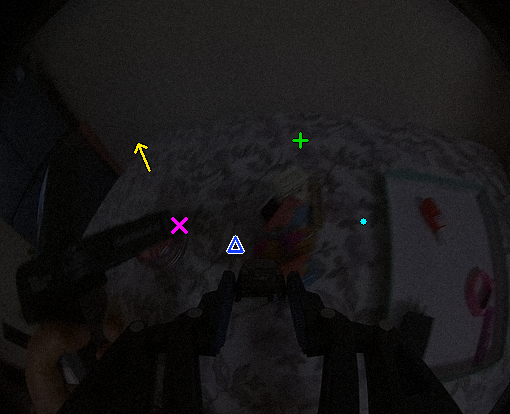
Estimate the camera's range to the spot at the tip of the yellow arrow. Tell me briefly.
Its depth is about 0.908 meters.
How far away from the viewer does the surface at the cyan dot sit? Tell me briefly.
Looks like 0.253 meters.
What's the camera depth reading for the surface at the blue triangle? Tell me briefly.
It's about 0.302 meters away.
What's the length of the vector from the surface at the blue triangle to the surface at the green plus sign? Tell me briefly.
Straight line: 0.260 meters.
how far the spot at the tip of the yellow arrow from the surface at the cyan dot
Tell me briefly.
About 1.163 meters.
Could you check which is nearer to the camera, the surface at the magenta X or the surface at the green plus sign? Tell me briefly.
The surface at the magenta X, it seems.
